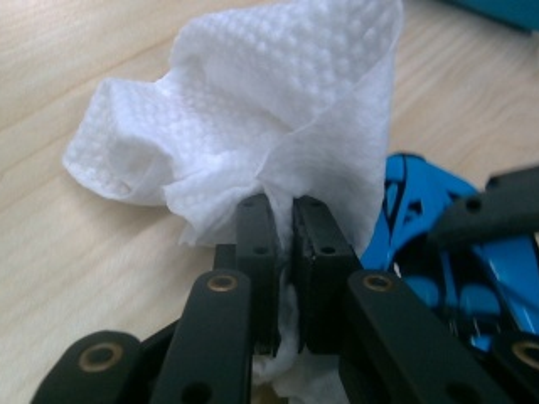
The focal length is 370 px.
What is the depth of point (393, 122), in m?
0.148
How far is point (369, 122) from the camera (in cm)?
8.2
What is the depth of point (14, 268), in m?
0.097
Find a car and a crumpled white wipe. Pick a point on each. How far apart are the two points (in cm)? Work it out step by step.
Car: pixel (462, 271), depth: about 10.3 cm
Crumpled white wipe: pixel (266, 110), depth: about 9.6 cm
Difference in the image plane: about 7.1 cm
Depth difference = 10.3 - 9.6 = 0.7 cm
Distance = sqrt(difference in the image plane^2 + depth difference^2) = sqrt(7.1^2 + 0.7^2) = 7.1 cm
